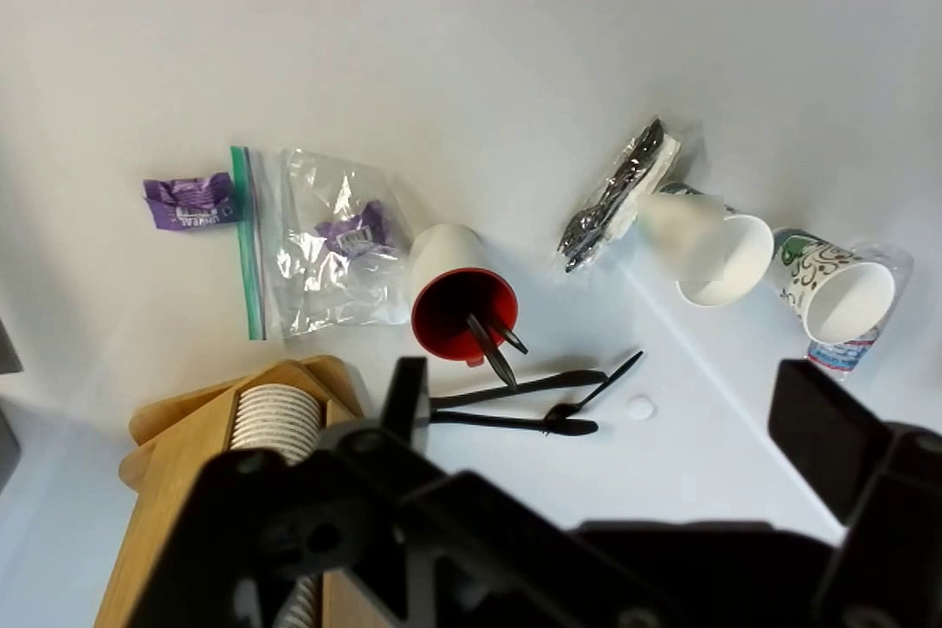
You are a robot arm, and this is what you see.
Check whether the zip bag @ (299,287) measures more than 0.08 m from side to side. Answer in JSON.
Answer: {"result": true}
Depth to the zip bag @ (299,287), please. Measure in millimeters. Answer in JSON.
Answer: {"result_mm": 592}
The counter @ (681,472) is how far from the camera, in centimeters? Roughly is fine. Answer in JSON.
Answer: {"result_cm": 84}
